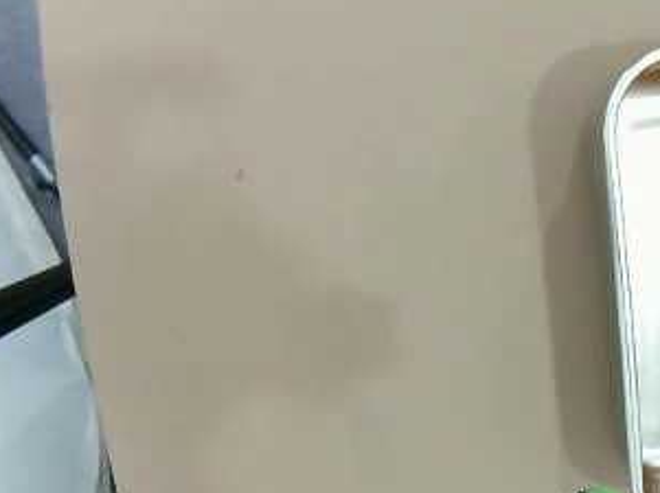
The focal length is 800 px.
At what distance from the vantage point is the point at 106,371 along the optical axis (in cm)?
32.9

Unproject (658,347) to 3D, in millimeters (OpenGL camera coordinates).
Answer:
(138, -41, -313)

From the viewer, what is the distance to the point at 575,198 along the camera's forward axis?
0.308 meters

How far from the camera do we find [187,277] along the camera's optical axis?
321 mm

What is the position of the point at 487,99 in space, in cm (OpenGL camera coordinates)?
(6.1, 5.8, -30.5)

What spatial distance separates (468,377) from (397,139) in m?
0.102

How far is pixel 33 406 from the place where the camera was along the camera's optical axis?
3.137 ft

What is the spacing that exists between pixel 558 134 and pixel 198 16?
15.0cm

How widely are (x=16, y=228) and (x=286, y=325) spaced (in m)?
0.927

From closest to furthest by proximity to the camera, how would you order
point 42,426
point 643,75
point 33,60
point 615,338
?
1. point 643,75
2. point 615,338
3. point 42,426
4. point 33,60

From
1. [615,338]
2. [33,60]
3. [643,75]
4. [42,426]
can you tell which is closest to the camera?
[643,75]

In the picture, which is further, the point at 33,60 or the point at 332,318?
the point at 33,60

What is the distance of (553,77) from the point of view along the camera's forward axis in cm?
30.2

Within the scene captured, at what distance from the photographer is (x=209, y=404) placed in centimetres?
32.8

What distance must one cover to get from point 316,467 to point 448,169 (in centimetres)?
13.7

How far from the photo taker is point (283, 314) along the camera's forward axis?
321 millimetres

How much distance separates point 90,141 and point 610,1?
21.7 cm

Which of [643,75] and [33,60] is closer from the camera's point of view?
[643,75]

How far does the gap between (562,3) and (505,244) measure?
10.0cm

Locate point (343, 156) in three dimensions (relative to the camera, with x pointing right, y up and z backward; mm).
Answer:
(5, 35, -311)

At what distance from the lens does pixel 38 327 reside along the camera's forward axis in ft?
3.318

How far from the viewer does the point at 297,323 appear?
32.1 centimetres
